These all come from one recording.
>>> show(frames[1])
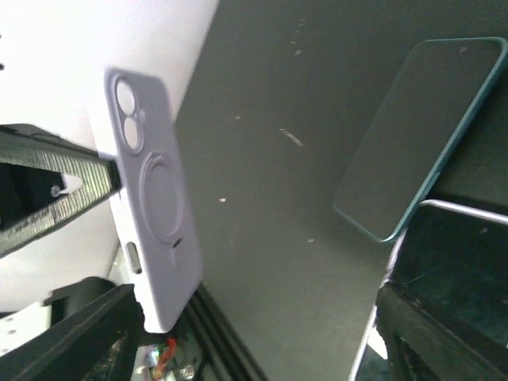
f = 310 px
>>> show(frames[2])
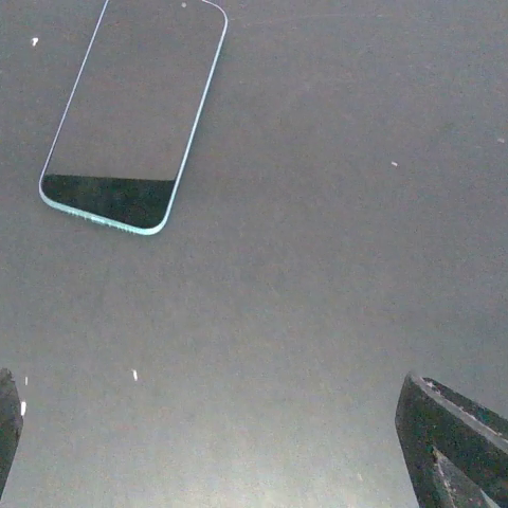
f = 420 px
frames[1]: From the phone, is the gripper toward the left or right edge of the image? left
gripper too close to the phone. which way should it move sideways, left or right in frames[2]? right
